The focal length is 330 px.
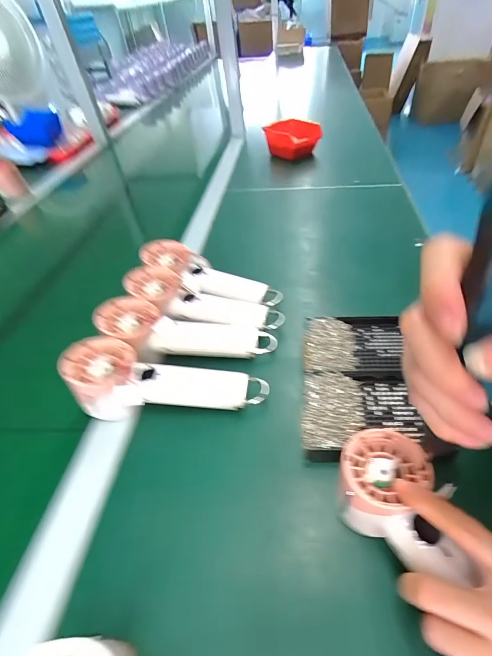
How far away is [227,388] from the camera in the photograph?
0.347 metres

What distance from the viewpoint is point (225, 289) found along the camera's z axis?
0.466 meters

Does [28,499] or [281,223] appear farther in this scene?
[281,223]

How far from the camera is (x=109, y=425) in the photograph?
0.362 metres

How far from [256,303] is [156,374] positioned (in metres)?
0.158

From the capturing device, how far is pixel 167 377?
1.144 ft

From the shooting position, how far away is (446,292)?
5.20 inches

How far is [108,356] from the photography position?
1.179 feet

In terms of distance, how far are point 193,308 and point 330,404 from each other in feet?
0.696

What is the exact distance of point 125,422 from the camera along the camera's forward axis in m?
0.364

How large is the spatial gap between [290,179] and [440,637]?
117.2 centimetres

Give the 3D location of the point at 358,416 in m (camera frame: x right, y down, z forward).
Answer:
(0.111, 0.086, 0.305)

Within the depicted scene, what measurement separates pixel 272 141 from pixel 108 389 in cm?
82.8

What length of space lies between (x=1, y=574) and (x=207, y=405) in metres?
0.263

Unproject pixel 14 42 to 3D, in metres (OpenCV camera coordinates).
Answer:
(-0.757, -0.940, 1.310)

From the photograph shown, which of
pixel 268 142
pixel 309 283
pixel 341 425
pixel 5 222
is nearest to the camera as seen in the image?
pixel 341 425

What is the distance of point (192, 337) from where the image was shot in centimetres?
39.4

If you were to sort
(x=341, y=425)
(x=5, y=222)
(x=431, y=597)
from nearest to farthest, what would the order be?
(x=431, y=597), (x=341, y=425), (x=5, y=222)

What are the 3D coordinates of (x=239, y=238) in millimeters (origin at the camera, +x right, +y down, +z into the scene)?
(-10, -230, 910)

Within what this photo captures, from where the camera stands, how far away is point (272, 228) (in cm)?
88.2

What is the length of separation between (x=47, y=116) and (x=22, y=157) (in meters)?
0.199

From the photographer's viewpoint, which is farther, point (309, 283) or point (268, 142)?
point (268, 142)

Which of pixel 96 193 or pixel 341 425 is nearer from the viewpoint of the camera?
pixel 341 425
